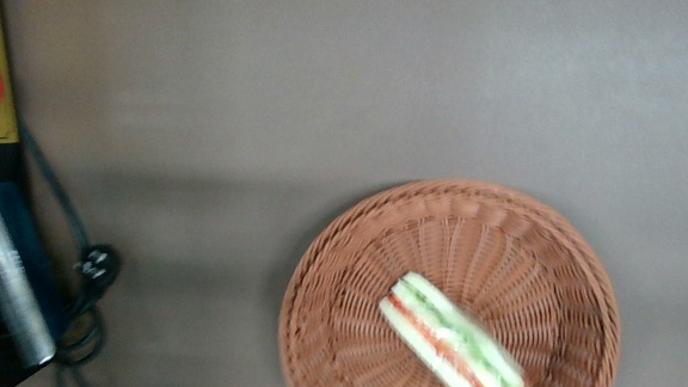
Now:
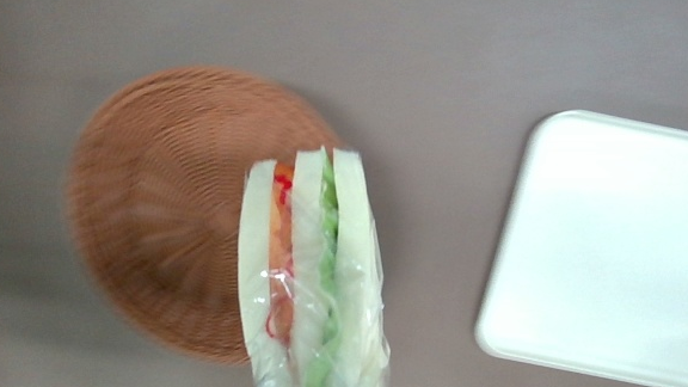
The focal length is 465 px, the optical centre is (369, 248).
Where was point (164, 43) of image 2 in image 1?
[389, 145]
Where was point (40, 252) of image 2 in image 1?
[220, 361]
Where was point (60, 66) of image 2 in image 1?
[270, 170]
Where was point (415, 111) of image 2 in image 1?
[662, 210]
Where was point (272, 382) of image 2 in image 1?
moved
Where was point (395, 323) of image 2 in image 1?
out of view
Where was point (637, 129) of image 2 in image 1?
out of view
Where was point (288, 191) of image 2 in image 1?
moved
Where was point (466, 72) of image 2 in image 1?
out of view
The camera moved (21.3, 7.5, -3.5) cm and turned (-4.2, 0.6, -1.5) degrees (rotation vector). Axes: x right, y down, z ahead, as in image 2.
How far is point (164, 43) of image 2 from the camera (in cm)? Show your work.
In image 1: (389, 145)
Lens distortion: small
Corrected for the turn = (389, 145) rotated by (4.2, -0.6, 1.5) degrees = (388, 109)
Shift in x = 388 - 164 = 224 px
Pixels from centre = 388 - 369 = 19 px
Depth = (focal length · move right - pixels from centre · move ahead) / shift = (465 · 21.3 - 19 · (-3.5)) / 224 = (9904.5 - (-66.5)) / 224 = 9971 / 224 = 44.5 cm
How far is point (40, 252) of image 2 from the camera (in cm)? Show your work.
In image 1: (220, 361)
Lens distortion: small
Corrected for the turn = (220, 361) rotated by (4.2, -0.6, 1.5) degrees = (214, 322)
Shift in x = 214 - 40 = 174 px
Pixels from centre = 214 - 369 = -155 px
Depth = (focal length · move right - pixels from centre · move ahead) / shift = (465 · 21.3 - (-155) · (-3.5)) / 174 = (9904.5 - 542.5) / 174 = 9362 / 174 = 53.8 cm
